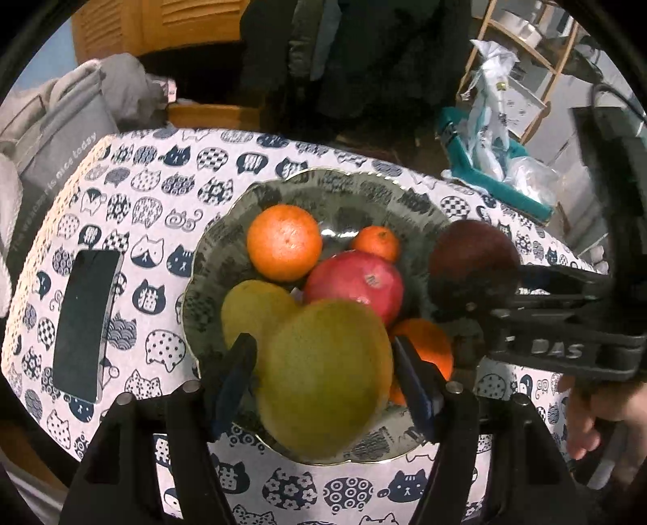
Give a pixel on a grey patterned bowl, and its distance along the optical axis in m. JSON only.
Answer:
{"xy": [227, 226], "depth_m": 0.203}

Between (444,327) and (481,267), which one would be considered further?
(444,327)

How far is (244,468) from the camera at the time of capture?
141 millimetres

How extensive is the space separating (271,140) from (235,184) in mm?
76

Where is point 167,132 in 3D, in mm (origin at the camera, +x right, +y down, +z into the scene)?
(-216, -195, 256)

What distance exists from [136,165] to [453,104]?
689 mm

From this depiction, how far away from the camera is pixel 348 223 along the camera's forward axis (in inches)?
10.23

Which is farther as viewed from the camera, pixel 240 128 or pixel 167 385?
pixel 240 128

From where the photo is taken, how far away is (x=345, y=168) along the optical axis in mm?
276

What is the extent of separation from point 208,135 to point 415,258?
29.5cm

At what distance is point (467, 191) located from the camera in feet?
0.946

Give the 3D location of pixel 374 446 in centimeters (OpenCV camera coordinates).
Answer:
(4.2, 14.0, 16.1)

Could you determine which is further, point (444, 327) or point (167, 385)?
point (444, 327)

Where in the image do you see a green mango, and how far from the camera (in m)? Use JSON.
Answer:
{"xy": [324, 376], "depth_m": 0.076}

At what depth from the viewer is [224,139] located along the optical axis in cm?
26.4

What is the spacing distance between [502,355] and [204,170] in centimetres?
31.5

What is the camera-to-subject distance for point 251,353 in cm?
9.6

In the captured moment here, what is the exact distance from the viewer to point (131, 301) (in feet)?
0.621

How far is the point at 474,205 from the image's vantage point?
27.7cm
